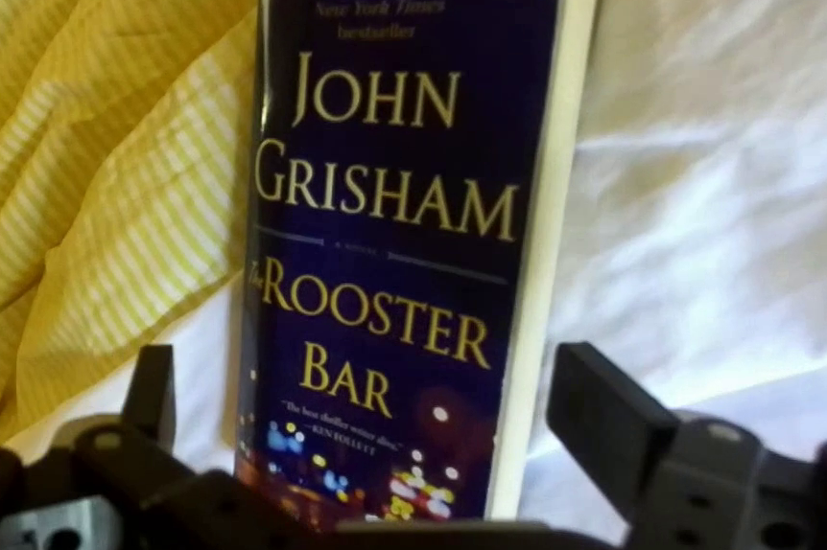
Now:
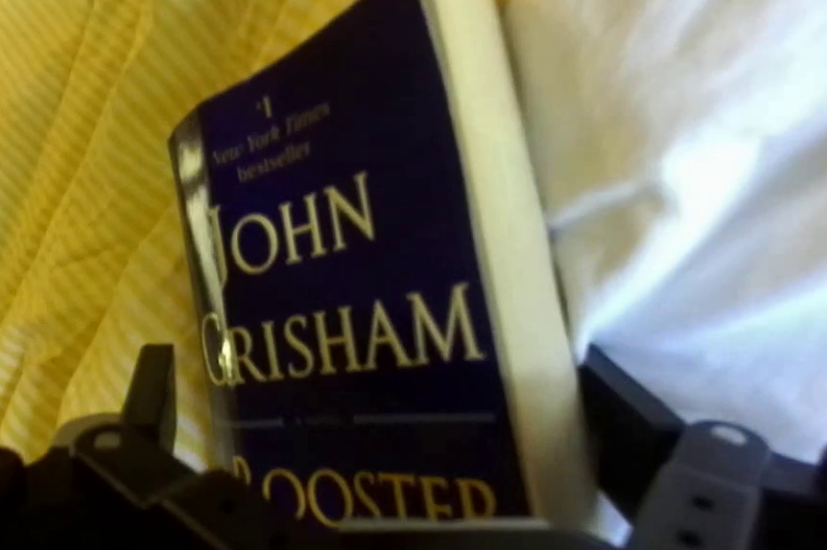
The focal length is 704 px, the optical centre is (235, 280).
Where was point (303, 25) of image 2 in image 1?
out of view
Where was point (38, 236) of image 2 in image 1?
out of view
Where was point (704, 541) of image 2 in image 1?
on the gripper
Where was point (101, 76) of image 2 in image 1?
out of view
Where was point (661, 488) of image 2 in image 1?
on the gripper
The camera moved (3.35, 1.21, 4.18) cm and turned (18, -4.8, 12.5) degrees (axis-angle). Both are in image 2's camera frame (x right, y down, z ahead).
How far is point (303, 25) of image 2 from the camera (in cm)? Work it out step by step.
Same point in image 1: out of view, so can't triangulate
Depth ~ 20.4 cm
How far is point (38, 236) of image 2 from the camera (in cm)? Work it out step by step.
Same point in image 1: out of view, so can't triangulate
Depth ~ 40.6 cm
